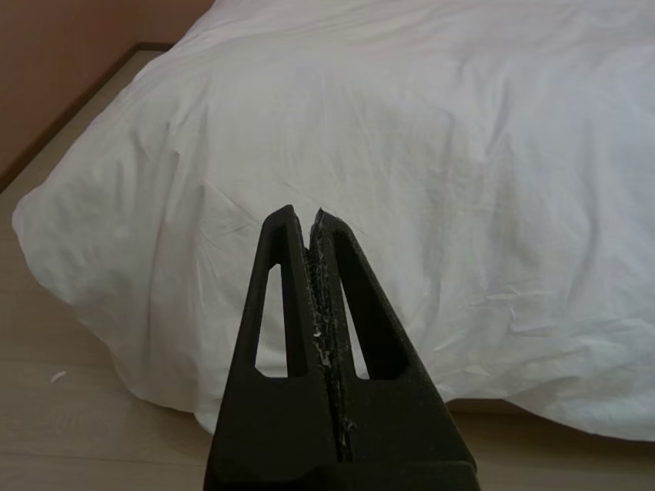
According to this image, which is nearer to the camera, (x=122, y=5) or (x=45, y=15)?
(x=45, y=15)

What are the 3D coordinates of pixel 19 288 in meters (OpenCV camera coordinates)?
(-0.710, 0.098, 1.068)

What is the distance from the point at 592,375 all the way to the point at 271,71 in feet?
1.64

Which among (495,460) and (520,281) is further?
(495,460)

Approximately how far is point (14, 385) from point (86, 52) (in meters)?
1.56

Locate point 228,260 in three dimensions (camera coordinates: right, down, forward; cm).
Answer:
(-11.5, 1.7, 55.8)

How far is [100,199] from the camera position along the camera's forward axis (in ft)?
1.96

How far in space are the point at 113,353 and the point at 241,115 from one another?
0.43m

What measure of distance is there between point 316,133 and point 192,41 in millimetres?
275

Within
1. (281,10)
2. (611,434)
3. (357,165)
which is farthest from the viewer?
(281,10)

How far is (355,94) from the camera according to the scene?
0.57m

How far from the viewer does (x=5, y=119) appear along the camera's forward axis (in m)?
1.40

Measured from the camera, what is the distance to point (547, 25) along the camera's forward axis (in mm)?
795

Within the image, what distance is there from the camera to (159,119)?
57.0 centimetres

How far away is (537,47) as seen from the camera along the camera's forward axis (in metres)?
0.67

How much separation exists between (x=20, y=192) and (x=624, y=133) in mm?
1472

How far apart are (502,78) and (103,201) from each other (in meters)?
0.50

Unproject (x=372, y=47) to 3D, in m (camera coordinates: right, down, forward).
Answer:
(0.055, -0.253, 0.646)

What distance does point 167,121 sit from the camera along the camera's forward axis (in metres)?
0.56

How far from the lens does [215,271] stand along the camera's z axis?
1.848 ft

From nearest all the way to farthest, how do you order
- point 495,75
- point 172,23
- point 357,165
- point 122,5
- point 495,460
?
point 357,165
point 495,75
point 495,460
point 122,5
point 172,23

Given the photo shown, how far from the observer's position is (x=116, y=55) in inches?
89.41

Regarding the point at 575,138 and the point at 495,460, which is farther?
the point at 495,460
